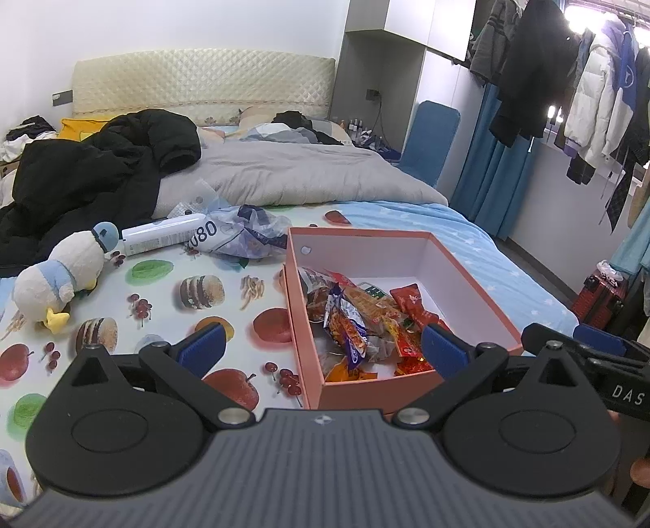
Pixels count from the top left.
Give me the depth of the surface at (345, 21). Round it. 1.7 m.
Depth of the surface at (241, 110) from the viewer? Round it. I'd estimate 1.8 m.
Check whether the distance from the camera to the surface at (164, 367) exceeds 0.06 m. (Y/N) Y
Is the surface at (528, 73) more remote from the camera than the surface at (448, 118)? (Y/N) N
